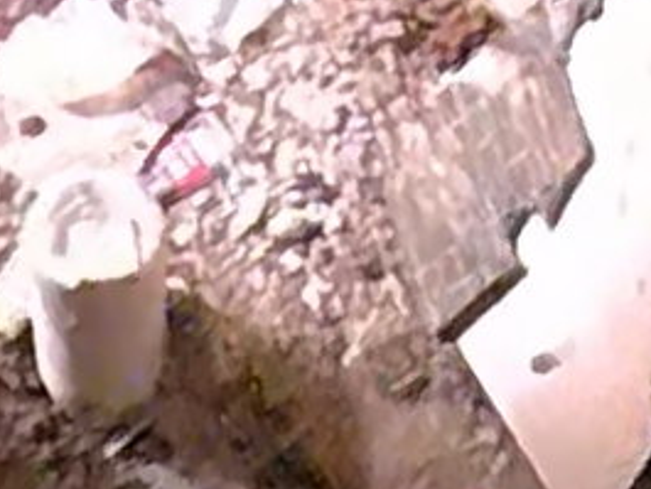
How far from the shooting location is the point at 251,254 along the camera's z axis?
3.704 ft

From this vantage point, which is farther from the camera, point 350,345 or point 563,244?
point 350,345

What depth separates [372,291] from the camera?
1.12m

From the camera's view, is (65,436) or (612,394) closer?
(612,394)

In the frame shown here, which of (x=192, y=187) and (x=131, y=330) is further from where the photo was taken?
(x=192, y=187)

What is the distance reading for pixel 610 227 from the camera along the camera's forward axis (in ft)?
3.11

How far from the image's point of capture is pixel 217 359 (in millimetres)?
1124

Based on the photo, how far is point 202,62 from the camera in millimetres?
1195

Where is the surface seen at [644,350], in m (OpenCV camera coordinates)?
(0.184, 0.061, 0.934)

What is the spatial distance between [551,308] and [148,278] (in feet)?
0.83

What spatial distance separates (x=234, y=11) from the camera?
1.21 metres

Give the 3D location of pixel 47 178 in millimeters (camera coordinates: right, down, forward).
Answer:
(-199, -47, 1139)

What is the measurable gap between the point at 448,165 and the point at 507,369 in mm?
142

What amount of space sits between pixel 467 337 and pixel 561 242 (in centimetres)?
11.9

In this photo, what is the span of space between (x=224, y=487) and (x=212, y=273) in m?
0.15

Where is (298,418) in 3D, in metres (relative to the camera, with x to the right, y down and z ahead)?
(-0.019, 0.122, 1.125)

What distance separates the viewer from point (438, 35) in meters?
1.22

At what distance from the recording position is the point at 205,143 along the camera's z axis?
1.17 meters

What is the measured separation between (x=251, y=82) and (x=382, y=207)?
150mm

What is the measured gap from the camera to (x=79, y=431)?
1109 millimetres

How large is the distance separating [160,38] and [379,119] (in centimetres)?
17.9
